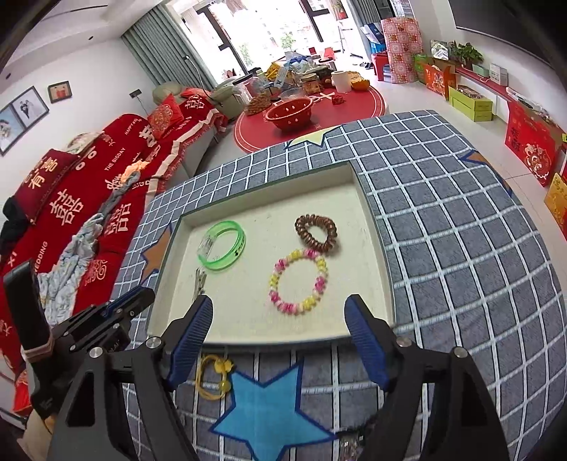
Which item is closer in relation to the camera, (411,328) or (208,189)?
(411,328)

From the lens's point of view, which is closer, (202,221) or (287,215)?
(287,215)

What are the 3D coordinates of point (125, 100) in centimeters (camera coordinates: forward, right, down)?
(175.7, -187.6, -174.8)

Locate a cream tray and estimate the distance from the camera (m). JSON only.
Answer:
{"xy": [248, 323], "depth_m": 0.221}

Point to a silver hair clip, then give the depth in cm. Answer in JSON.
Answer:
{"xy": [198, 284], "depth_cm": 27.6}

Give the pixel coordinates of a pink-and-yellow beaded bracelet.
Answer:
(294, 307)

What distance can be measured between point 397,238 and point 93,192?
1.780 m

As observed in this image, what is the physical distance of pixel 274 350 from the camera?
196mm

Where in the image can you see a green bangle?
(241, 241)

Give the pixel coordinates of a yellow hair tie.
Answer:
[213, 376]

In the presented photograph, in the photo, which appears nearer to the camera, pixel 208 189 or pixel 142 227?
pixel 208 189

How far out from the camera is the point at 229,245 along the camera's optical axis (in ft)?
0.981

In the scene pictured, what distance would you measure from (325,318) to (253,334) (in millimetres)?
77

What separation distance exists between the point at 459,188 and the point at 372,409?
268 millimetres

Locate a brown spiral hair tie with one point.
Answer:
(305, 231)

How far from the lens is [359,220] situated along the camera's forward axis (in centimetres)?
24.1

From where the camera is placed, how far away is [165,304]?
27.7cm

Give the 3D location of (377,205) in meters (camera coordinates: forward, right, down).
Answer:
(0.242, 0.121, -0.044)

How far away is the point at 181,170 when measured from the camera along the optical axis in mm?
1341

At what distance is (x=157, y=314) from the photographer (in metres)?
0.258

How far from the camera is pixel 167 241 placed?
38.7 centimetres

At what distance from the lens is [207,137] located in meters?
1.818

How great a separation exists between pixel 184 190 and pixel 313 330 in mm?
449
